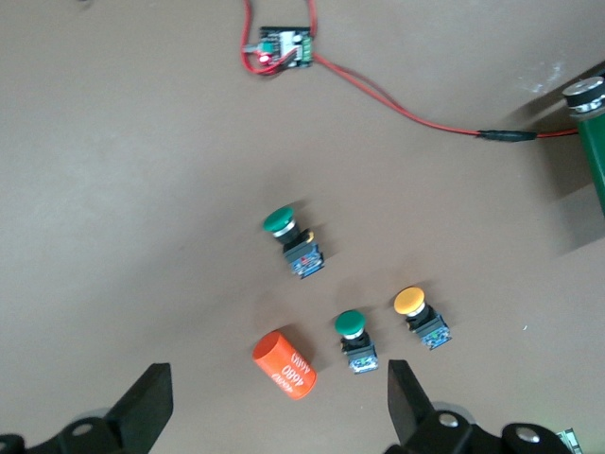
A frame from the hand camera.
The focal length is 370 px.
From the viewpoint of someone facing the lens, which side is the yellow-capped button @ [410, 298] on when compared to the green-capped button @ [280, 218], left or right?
Left
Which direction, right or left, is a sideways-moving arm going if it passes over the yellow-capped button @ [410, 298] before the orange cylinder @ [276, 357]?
Left
